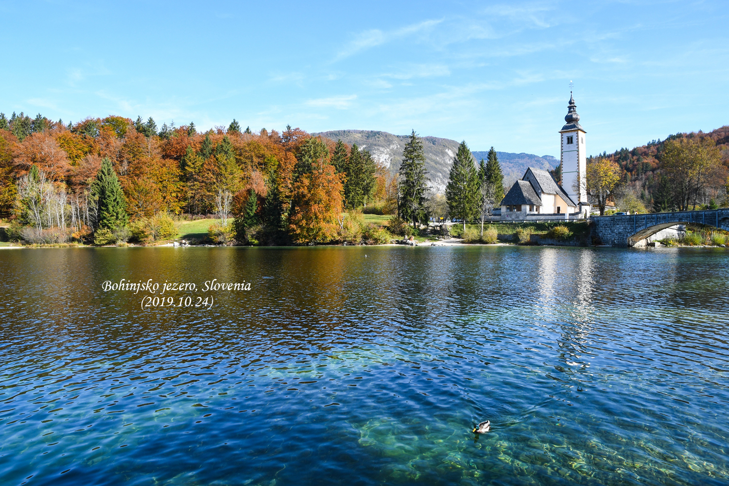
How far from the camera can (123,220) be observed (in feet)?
255

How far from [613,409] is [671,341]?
8.26m

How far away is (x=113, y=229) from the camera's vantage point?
3019 inches

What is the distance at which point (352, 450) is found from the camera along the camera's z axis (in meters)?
8.55

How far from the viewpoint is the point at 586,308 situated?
72.6 feet

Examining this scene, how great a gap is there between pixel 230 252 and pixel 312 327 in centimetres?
4523

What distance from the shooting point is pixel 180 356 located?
1448 cm

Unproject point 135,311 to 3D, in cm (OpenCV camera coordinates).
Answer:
(-1220, 364, 2148)

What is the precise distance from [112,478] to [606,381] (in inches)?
508

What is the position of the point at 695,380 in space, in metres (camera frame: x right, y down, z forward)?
(9.99, 4.15, 12.16)

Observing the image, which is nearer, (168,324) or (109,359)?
(109,359)

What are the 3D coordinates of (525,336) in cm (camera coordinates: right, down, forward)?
(676, 394, 1695)

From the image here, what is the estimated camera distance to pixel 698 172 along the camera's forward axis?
255 ft

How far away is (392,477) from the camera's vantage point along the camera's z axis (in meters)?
7.66

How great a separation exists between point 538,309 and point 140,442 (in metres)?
19.4

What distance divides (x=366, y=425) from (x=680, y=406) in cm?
821

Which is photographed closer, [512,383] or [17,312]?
[512,383]

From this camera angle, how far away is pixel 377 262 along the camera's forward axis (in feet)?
146

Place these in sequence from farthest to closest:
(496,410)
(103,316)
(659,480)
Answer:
(103,316)
(496,410)
(659,480)

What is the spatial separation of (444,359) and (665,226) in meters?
71.9

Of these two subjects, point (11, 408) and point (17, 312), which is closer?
point (11, 408)

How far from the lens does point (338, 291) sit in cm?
2716

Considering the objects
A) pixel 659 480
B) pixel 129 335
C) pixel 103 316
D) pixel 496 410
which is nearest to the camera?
pixel 659 480
